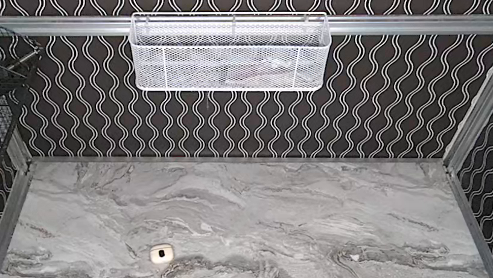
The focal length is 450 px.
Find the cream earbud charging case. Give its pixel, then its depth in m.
(160, 254), 1.017 m
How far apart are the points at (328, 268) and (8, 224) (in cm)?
79.2
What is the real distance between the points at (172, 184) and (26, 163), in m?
0.425
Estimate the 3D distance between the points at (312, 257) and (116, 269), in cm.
45.0
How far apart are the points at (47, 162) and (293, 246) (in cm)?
70.6
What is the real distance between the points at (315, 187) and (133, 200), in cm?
47.3
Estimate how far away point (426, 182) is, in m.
1.183
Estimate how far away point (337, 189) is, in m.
1.177
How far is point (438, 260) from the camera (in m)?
1.033
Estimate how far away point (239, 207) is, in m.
1.129
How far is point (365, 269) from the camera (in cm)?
102.0
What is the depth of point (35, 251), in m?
1.048
